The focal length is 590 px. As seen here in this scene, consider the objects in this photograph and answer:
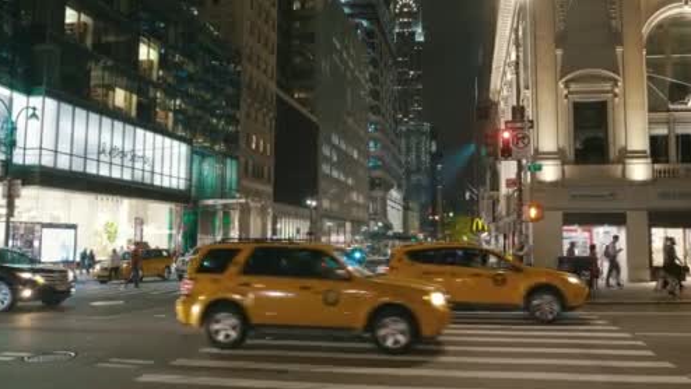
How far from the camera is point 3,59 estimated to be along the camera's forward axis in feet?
109

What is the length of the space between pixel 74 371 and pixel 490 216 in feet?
150

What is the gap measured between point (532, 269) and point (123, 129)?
34898 mm

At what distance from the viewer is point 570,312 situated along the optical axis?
16.5 metres

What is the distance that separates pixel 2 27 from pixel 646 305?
34.4 metres

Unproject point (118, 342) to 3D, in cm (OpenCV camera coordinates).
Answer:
(-441, 287, 1166)

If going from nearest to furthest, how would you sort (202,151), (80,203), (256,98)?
(80,203) < (202,151) < (256,98)

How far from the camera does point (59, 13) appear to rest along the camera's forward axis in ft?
119

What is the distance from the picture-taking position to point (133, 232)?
147 feet

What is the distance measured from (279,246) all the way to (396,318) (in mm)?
2478

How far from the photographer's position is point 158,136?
46.9m

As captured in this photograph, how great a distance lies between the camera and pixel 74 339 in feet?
39.4

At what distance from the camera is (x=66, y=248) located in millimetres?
35842

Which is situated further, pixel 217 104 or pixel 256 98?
pixel 256 98

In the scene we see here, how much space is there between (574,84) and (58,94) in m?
29.0

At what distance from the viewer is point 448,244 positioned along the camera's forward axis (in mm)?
15129

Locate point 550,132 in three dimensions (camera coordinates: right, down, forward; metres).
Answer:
(10.21, -3.10, 29.12)

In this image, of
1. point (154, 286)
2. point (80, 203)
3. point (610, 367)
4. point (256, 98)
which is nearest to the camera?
point (610, 367)

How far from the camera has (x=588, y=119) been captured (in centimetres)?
2926

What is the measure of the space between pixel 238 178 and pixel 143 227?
19.1 metres

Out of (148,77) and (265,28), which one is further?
(265,28)

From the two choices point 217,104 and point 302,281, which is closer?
point 302,281

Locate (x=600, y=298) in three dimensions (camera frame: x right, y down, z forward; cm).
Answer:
(877, 358, 2002)
